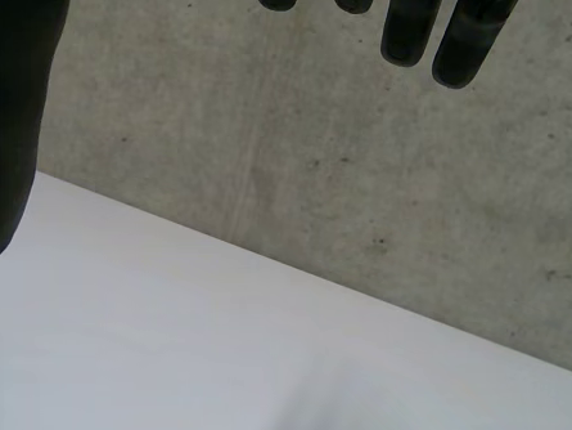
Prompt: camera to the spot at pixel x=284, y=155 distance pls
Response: 703 millimetres from the camera.

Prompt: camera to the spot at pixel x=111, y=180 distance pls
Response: 804 millimetres from the camera.

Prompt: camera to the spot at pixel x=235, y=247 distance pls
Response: 735 millimetres from the camera.

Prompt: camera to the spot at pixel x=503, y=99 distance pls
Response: 601 millimetres from the camera.

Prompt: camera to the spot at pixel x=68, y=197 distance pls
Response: 766 millimetres from the camera.

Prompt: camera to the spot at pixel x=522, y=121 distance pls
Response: 600 millimetres from the camera.

